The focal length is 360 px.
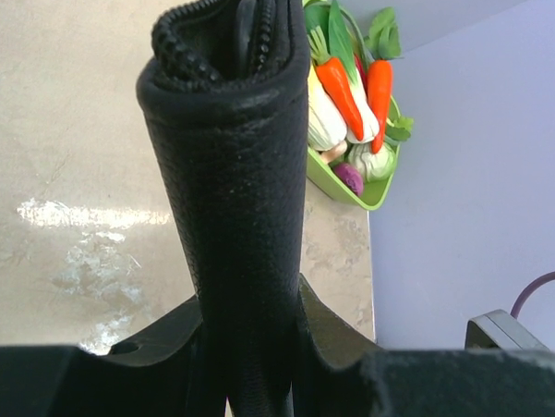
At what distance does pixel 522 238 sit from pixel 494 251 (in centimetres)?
5.4

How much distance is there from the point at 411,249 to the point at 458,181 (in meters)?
0.17

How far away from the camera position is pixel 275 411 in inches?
4.23

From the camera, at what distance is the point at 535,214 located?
2.072 ft

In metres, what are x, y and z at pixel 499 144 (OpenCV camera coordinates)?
(0.423, -0.122, 0.678)

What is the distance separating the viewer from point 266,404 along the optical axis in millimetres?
105

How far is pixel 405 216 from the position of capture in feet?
2.65

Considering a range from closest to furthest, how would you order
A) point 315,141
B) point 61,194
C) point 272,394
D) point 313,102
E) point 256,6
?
point 256,6 → point 272,394 → point 61,194 → point 313,102 → point 315,141

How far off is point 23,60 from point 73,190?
0.477 ft

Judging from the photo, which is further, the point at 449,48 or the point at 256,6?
the point at 449,48

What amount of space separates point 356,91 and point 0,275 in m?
0.55

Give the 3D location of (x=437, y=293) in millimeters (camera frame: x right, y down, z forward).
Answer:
(338, 180, 750)

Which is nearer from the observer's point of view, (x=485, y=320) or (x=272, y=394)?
(x=272, y=394)

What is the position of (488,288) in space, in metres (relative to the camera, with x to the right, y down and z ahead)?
(0.407, 0.154, 0.682)

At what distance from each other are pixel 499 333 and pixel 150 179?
416 millimetres

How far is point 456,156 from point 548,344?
0.38m

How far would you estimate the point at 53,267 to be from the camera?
1.283ft

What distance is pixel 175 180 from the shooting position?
6.1 centimetres

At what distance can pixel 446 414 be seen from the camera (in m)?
0.03

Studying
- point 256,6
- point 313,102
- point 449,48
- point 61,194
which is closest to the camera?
point 256,6

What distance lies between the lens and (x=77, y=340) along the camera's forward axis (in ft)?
1.31

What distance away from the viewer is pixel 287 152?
0.202 feet

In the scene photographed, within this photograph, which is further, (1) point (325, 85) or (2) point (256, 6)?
(1) point (325, 85)
